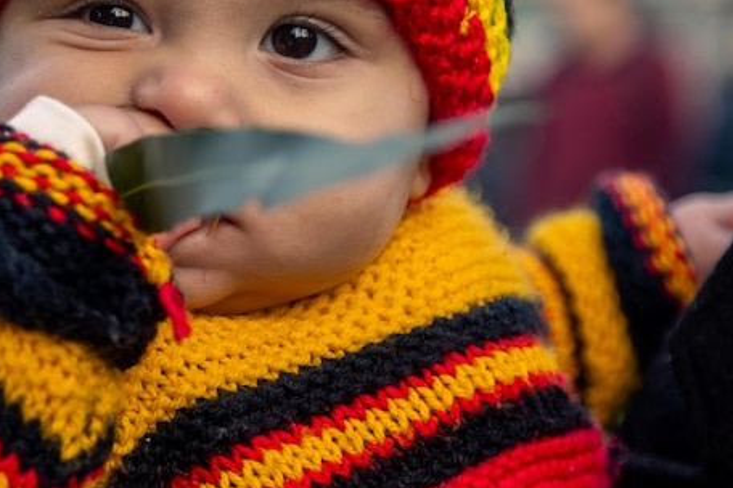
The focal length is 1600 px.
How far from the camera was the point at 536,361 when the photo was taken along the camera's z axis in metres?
1.47

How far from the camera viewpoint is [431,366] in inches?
54.8

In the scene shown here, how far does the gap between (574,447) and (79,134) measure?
0.56 m

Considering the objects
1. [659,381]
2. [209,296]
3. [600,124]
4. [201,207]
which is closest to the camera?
[201,207]

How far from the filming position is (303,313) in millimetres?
1397

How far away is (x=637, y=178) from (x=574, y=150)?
13.7 ft

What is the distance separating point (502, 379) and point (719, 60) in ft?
89.4

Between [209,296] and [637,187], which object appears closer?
[209,296]

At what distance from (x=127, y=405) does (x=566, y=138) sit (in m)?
4.76

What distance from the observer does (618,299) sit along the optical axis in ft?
5.65

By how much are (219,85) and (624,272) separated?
600mm

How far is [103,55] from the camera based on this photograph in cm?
132

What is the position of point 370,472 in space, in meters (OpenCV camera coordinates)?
(0.00, 0.19, 1.33)

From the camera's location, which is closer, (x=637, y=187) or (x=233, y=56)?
(x=233, y=56)

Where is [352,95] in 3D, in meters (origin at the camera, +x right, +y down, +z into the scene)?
(-0.01, -0.13, 1.38)

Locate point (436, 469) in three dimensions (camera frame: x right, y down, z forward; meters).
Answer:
(0.06, 0.19, 1.35)

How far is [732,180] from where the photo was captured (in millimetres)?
5739

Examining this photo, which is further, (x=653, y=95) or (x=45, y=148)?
(x=653, y=95)

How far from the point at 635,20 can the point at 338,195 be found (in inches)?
200

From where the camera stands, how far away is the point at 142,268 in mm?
1179

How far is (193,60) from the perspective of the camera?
1301 millimetres

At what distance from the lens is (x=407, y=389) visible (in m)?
1.37

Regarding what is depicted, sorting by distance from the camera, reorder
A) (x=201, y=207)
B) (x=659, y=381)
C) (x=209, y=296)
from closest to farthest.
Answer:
(x=201, y=207) → (x=209, y=296) → (x=659, y=381)
